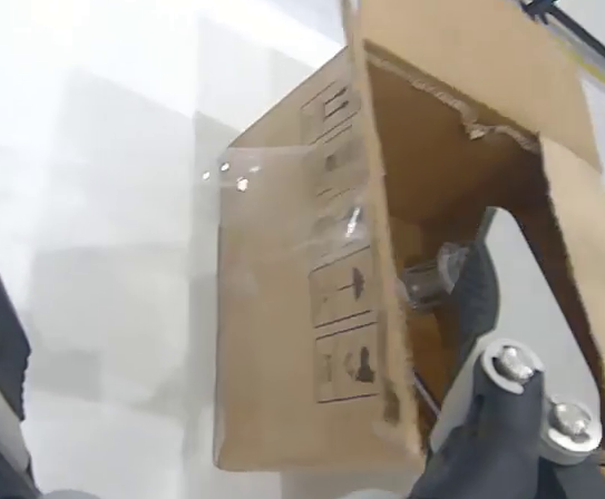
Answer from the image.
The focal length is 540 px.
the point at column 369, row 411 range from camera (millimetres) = 257
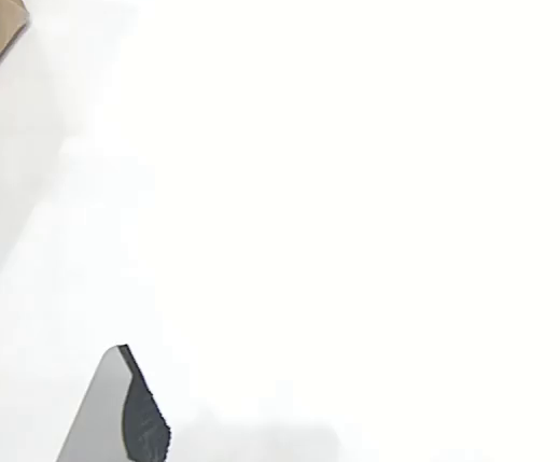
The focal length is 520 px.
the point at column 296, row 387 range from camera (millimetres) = 231
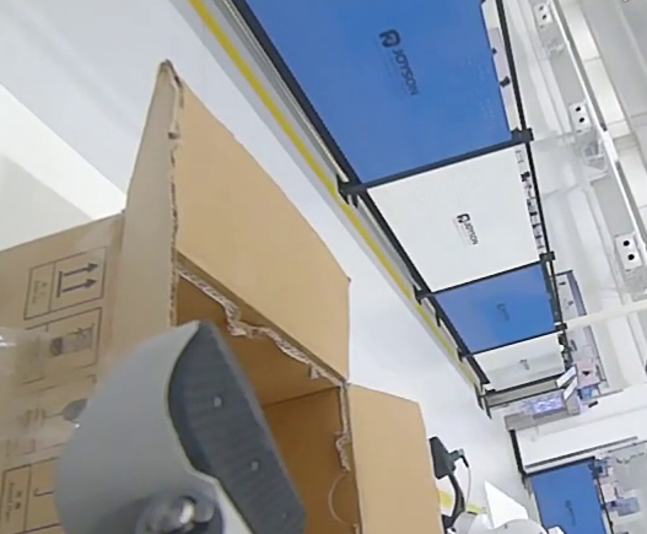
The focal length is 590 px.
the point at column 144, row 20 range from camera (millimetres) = 2142
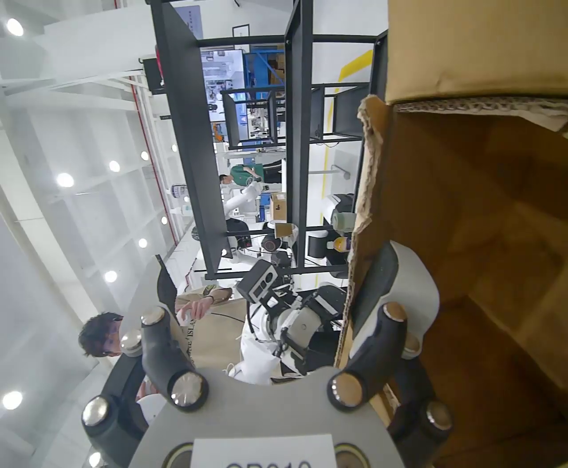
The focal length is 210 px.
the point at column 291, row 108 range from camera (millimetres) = 762
